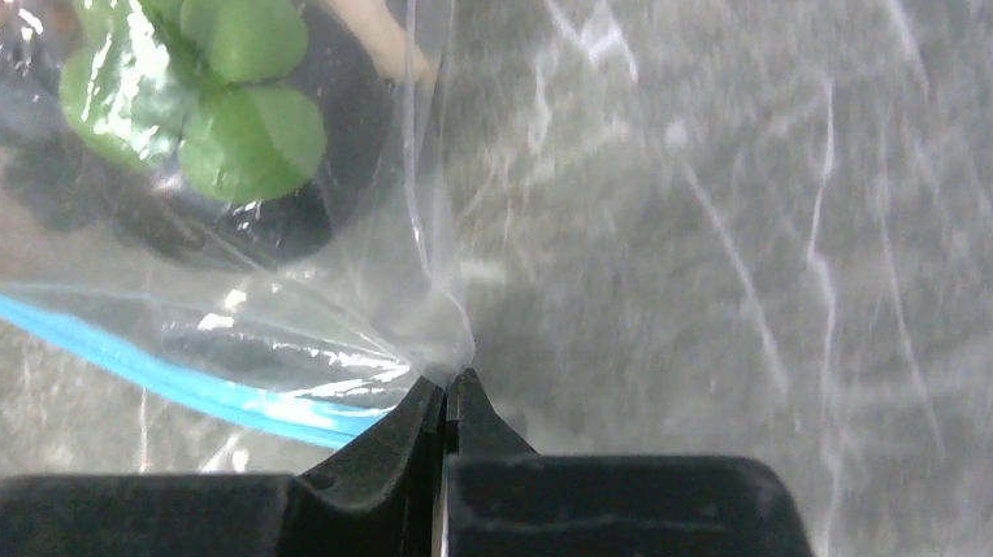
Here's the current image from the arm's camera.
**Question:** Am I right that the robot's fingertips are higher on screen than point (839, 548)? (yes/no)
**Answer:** Yes

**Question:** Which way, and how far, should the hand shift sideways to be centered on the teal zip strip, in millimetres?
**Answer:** 43 left

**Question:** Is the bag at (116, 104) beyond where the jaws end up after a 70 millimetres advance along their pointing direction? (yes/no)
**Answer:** No

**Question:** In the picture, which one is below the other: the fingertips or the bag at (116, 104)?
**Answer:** The fingertips

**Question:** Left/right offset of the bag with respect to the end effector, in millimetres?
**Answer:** 79 left

